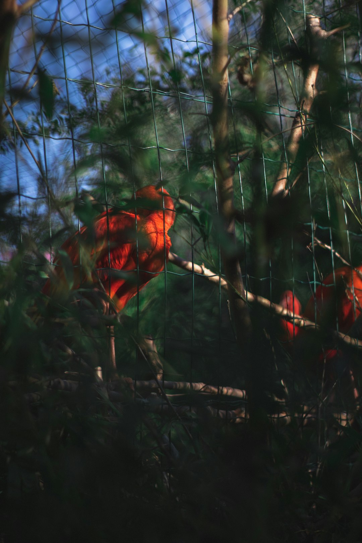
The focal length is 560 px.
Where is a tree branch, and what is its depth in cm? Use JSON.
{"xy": [304, 102], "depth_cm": 125.2}
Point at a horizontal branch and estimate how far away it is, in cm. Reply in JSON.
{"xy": [192, 387], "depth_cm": 122.2}
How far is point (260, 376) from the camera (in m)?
0.858
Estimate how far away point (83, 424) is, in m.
0.934
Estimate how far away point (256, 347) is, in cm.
86.6
